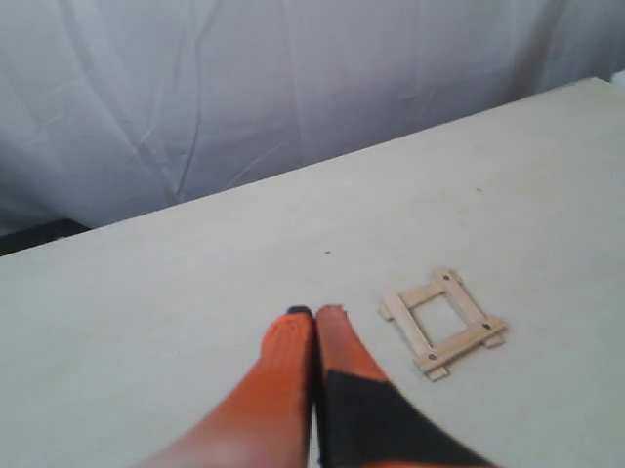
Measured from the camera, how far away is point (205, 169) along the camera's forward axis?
2.888 feet

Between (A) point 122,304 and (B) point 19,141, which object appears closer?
(A) point 122,304

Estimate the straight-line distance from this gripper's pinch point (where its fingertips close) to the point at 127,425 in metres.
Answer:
0.43

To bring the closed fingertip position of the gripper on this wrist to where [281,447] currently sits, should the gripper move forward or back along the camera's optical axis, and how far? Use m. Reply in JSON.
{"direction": "back", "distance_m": 0.057}

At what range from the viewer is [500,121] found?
34.55 inches

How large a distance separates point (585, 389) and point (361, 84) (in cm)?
61.1

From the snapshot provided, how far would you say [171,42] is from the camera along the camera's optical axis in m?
0.72

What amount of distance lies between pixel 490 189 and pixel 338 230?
24.6 centimetres

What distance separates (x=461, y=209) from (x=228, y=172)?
43.3 centimetres

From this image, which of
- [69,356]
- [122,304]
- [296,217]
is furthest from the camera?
[296,217]

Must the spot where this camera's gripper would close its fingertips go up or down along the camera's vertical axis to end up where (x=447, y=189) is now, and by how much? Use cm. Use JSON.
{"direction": "up", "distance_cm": 6.7}

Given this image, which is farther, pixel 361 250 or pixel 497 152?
pixel 497 152

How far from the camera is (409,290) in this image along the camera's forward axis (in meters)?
0.58

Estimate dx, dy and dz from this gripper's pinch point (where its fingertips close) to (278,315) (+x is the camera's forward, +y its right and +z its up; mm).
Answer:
(444, -39, -89)

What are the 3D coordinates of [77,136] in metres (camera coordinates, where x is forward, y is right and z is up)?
(0.762, -0.366, 0.119)

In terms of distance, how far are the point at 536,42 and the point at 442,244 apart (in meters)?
0.61

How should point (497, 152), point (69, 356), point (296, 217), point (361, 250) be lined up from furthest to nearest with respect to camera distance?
point (497, 152), point (296, 217), point (361, 250), point (69, 356)

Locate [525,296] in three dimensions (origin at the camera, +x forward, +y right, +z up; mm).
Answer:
(567, 252, -99)

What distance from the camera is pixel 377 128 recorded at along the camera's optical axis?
0.97 m

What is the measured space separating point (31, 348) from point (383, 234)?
447mm

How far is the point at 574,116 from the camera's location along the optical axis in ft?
2.88

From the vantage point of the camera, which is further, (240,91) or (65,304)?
(240,91)

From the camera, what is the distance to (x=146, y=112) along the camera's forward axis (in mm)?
775

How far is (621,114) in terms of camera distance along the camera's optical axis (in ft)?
2.87

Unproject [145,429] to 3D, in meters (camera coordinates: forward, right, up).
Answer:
(0.468, -0.160, -0.210)

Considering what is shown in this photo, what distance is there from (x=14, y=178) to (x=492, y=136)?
805 millimetres

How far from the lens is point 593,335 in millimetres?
522
